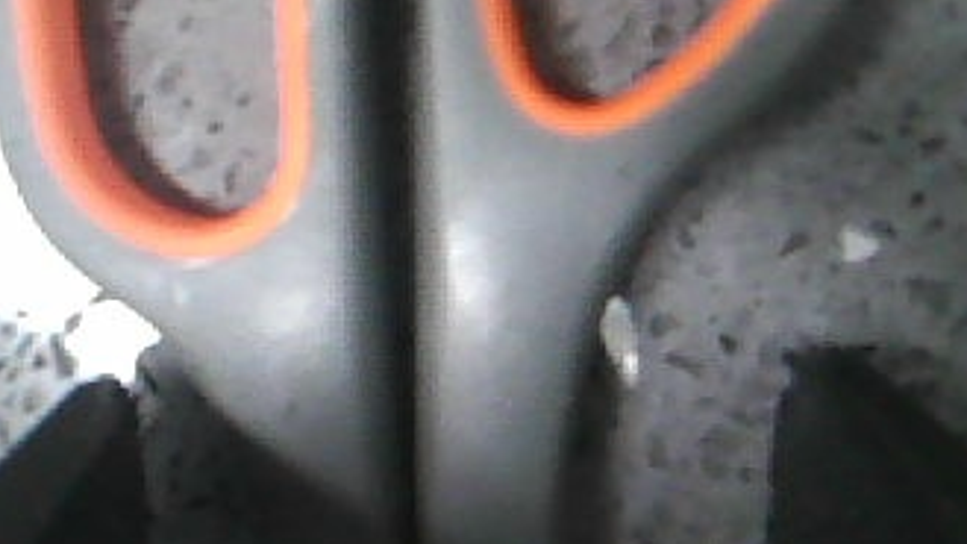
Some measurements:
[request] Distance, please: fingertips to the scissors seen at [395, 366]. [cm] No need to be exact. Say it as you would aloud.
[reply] One centimetre
